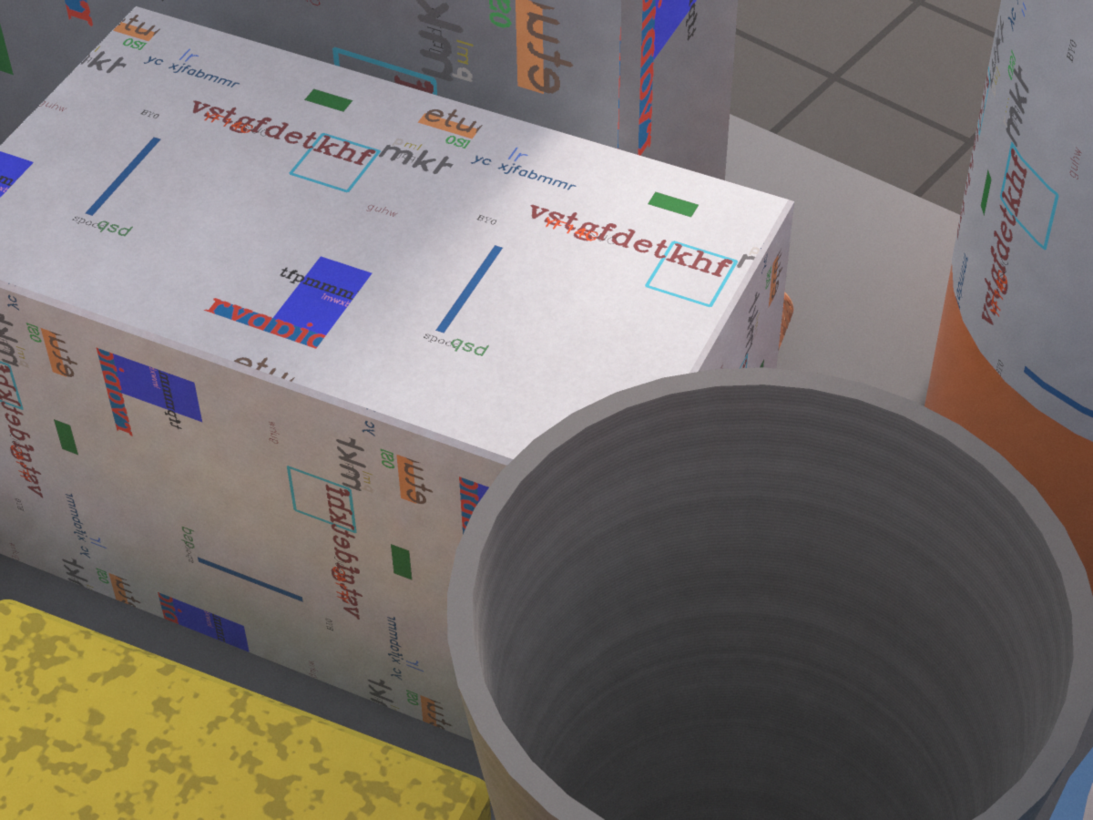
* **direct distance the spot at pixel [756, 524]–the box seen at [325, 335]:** 7.1 cm
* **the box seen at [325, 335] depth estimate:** 30.3 cm
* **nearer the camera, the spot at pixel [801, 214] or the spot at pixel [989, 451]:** The spot at pixel [989, 451]
